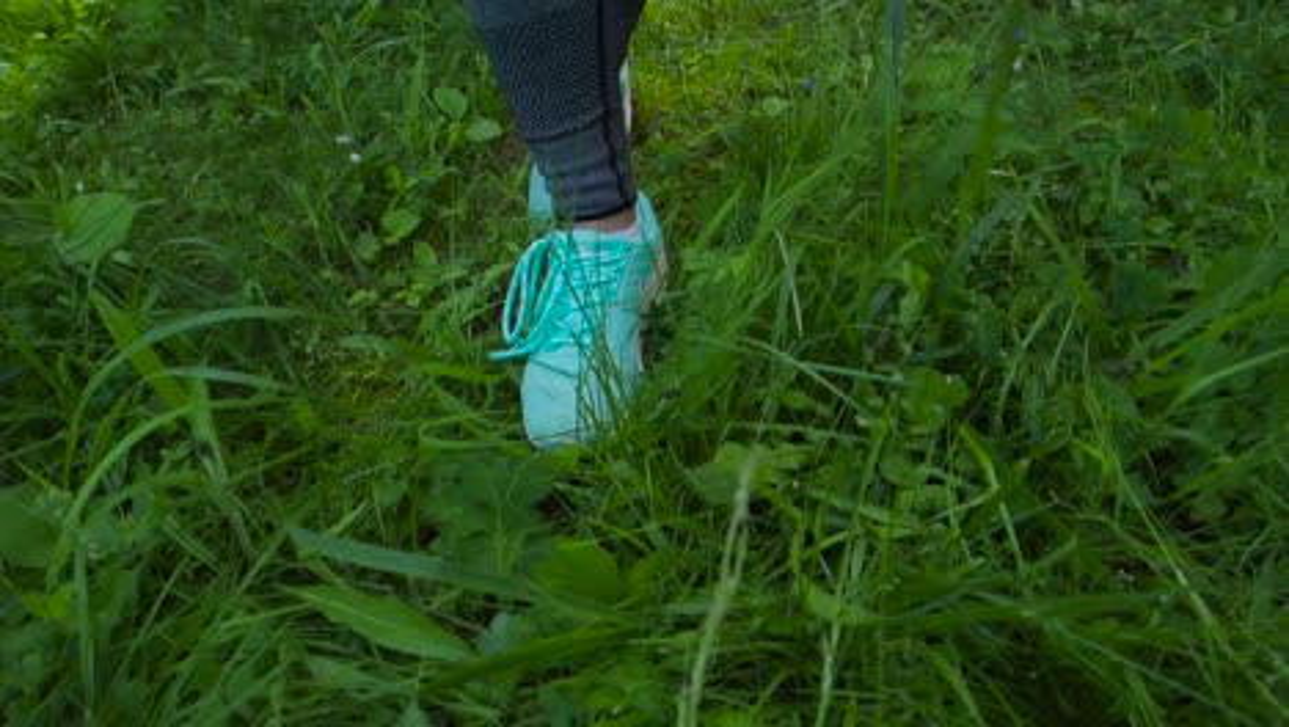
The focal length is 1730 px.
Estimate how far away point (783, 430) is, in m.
1.31
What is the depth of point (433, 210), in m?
1.68
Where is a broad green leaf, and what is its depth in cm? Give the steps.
Location: (403, 563)
Edge pixels: (293, 538), (530, 596)
Apparent size = √((530 - 293)² + (596 - 538)²) = 244 px
Actual size ≈ 17.0 cm
Distance = focal length · actual size / apparent size = 1730 · 17.0 / 244 = 120.5 cm
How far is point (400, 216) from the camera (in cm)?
164.6
